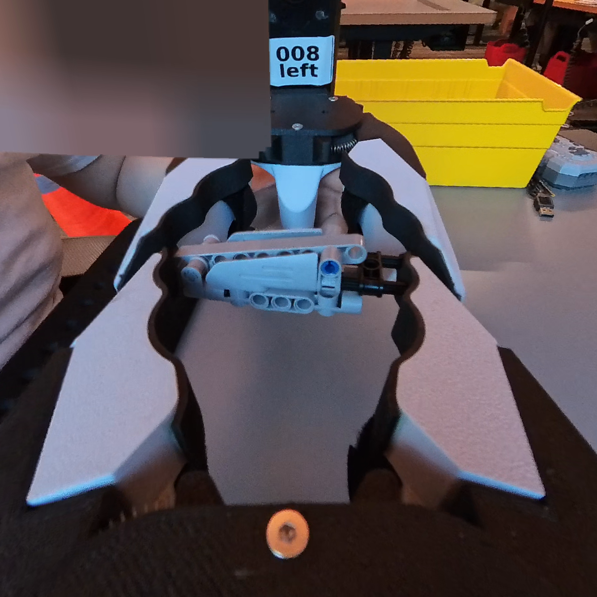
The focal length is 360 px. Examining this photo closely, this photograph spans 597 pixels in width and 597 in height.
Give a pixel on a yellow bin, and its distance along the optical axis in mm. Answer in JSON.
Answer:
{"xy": [459, 123], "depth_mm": 381}

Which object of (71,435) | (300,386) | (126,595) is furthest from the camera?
(300,386)

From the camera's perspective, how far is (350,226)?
0.683ft

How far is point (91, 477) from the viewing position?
2.44 inches

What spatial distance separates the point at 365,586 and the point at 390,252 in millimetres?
151

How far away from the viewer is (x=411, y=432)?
7.0 cm

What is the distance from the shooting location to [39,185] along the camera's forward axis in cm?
98.5

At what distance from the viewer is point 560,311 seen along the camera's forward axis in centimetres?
28.4

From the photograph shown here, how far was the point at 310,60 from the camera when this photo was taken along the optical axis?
19.8cm

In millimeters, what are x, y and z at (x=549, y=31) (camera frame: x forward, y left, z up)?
(3032, -2165, 2304)

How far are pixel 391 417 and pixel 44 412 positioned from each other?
6.9 cm

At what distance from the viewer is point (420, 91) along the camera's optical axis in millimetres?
537

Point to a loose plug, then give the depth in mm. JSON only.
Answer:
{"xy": [543, 202], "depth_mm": 396}

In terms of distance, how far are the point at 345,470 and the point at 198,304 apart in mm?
169

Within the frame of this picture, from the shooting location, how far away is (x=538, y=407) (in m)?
0.074

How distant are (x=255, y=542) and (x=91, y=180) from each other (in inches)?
15.96

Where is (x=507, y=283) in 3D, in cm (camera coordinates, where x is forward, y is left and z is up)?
(31.0, -17.8, 1.4)

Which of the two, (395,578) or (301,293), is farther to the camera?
(301,293)

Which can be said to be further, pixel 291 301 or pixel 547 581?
pixel 291 301
